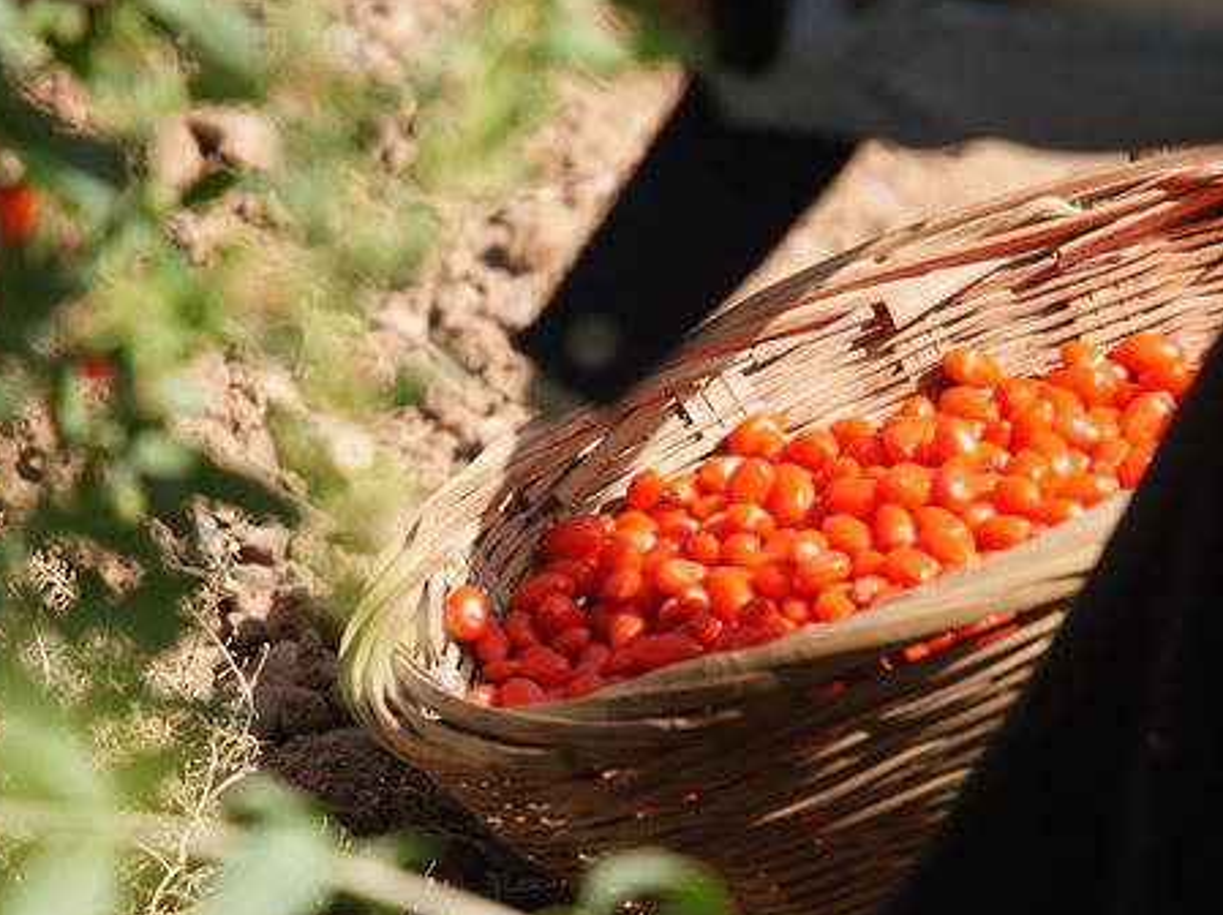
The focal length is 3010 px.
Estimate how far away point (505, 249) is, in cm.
115.0
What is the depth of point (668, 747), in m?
0.791
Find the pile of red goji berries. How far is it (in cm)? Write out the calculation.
Pixel: (821, 518)
Opposite edges: (478, 649), (1191, 377)
Span in the image = √((1191 − 478)² + (649 − 377)²) = 763 px
True span ≈ 24.0 cm
Distance = focal length × true span ÷ span in the image = 3010 × 24.0 ÷ 763 = 94.7 cm
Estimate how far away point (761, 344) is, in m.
1.020
